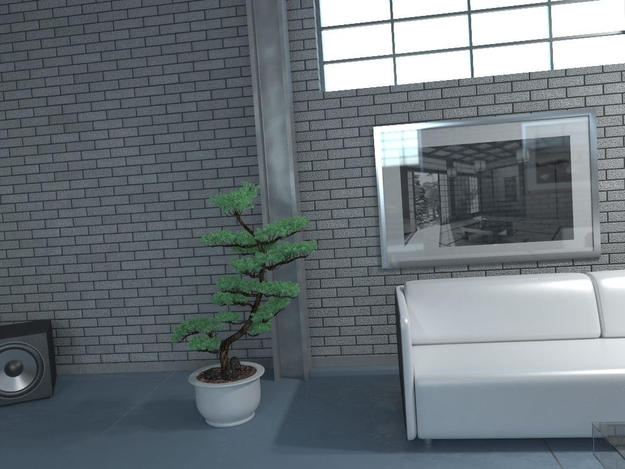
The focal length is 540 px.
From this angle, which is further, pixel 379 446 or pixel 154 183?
pixel 154 183

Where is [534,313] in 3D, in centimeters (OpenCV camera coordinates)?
(125, 44, 303)

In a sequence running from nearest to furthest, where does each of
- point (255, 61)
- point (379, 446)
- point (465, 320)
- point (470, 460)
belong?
1. point (470, 460)
2. point (379, 446)
3. point (465, 320)
4. point (255, 61)

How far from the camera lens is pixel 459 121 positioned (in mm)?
3757

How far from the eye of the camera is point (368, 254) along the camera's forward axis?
3.92 metres

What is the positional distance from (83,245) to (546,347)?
131 inches

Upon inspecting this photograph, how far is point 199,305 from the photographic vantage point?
4111mm

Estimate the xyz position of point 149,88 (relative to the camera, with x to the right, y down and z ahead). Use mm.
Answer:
(-1213, -1090, 4035)

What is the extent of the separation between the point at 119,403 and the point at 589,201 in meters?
3.42

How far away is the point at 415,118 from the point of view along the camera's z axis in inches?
150

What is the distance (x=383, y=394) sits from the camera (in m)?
3.37

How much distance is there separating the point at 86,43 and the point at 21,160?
104 cm

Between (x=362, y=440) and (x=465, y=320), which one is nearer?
(x=362, y=440)

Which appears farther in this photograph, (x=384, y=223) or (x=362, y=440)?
(x=384, y=223)

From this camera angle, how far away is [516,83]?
3.71 metres

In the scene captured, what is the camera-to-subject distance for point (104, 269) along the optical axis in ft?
13.7

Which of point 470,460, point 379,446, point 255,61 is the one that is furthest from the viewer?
point 255,61

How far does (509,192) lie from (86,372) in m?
3.47

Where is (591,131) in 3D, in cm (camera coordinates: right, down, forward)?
(188, -69, 365)

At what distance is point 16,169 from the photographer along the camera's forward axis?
4215 millimetres

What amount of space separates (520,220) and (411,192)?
78 centimetres

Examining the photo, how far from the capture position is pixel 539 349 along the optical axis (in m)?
2.83

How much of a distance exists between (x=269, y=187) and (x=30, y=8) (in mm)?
2333
